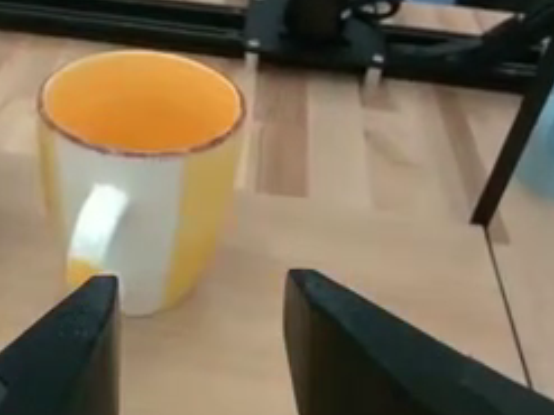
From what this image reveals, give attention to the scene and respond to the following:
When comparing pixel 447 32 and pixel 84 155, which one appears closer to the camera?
pixel 84 155

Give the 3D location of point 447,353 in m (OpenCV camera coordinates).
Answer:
(0.017, 0.015, 0.082)

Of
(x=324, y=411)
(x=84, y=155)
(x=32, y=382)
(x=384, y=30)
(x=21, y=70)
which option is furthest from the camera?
(x=384, y=30)

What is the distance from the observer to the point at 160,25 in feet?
2.20

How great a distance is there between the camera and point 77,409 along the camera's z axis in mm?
69

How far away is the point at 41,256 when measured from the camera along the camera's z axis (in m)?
0.36

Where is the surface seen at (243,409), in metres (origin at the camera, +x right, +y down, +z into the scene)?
(-0.016, 0.086, 0.318)

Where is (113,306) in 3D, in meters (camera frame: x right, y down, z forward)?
(-0.021, 0.013, 0.091)

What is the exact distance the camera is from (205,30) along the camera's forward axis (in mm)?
674

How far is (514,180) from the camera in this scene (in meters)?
0.59

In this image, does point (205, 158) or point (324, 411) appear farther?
point (205, 158)

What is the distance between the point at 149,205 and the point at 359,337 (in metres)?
0.20

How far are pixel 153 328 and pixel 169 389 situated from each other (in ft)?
0.11

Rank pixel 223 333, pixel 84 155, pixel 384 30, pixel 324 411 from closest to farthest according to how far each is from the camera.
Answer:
pixel 324 411 < pixel 84 155 < pixel 223 333 < pixel 384 30

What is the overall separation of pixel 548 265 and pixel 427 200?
3.42 inches

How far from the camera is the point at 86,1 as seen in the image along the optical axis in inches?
26.98

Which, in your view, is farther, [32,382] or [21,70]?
[21,70]

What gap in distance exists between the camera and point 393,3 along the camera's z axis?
712mm

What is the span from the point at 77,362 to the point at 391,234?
1.206 ft

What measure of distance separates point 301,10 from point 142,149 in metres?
0.36

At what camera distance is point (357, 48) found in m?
0.67

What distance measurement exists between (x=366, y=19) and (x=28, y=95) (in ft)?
1.05

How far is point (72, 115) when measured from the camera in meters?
0.31
